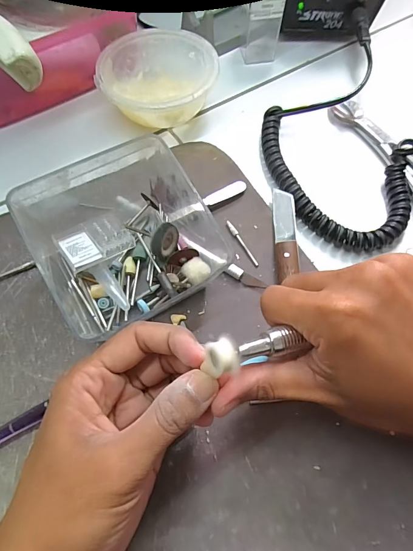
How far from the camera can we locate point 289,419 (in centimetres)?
21.5

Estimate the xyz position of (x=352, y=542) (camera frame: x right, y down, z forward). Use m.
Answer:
(0.079, 0.144, 0.190)

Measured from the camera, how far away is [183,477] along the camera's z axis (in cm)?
20.1

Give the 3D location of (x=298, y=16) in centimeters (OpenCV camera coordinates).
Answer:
(9.4, -26.4, 35.7)

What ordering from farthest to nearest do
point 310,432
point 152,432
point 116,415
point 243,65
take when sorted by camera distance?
point 243,65 > point 310,432 > point 116,415 > point 152,432

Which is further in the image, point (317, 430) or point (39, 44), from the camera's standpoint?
point (39, 44)

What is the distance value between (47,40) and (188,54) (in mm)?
116

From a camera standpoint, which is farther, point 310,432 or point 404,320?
point 310,432

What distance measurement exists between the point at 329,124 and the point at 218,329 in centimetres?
22.8

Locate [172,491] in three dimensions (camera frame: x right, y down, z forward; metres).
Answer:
(-0.019, 0.122, 0.198)

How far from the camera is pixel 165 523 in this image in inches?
7.54

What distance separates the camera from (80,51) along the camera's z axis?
31.0cm

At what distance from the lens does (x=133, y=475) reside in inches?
5.71

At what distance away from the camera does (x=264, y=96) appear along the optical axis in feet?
1.133

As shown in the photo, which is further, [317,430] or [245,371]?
[317,430]

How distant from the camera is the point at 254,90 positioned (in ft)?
1.151

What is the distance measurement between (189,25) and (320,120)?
0.549 feet

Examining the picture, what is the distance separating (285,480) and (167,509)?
0.224 feet

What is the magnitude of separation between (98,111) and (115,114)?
1.6 cm

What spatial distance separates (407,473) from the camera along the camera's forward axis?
20.3 cm

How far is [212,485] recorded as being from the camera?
20.0 centimetres

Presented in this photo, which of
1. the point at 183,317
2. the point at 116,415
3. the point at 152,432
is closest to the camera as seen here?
the point at 152,432

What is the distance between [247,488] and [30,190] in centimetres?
20.6
